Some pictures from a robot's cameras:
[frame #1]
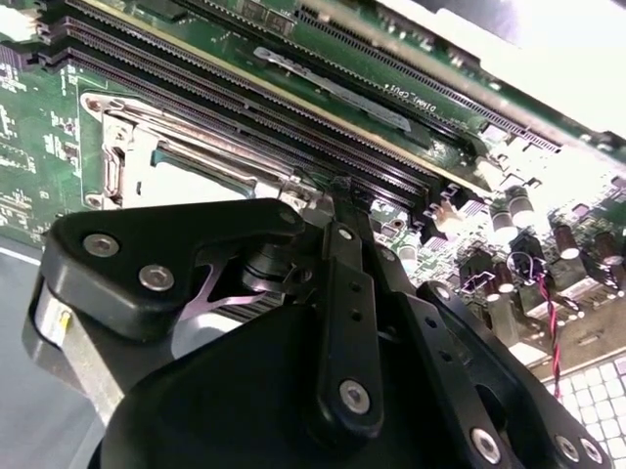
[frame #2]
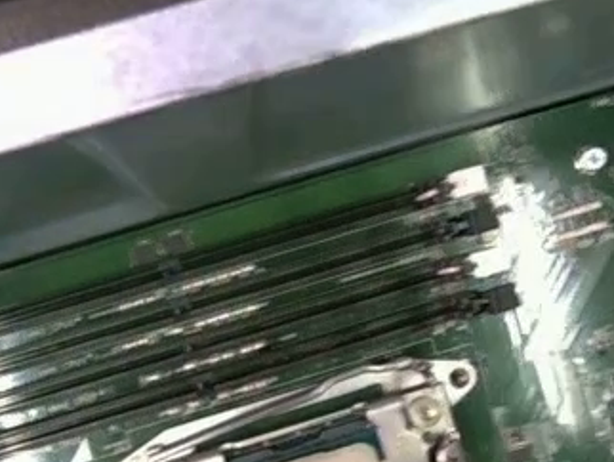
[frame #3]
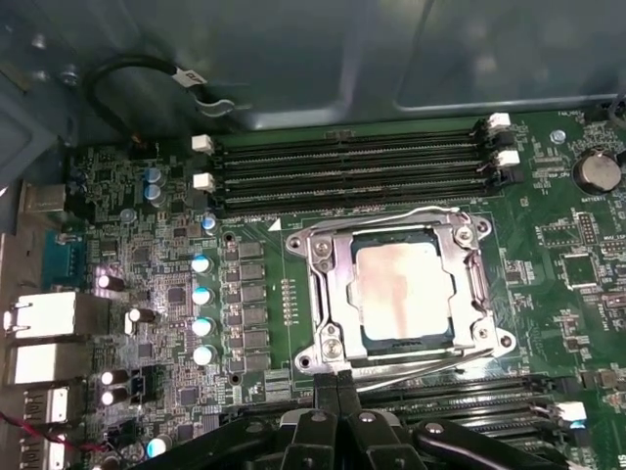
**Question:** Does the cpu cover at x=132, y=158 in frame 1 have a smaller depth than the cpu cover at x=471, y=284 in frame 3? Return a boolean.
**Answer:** true

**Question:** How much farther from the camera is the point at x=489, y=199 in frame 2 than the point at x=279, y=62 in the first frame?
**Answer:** 88 mm

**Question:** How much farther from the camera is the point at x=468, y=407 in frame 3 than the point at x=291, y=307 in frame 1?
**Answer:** 84 mm

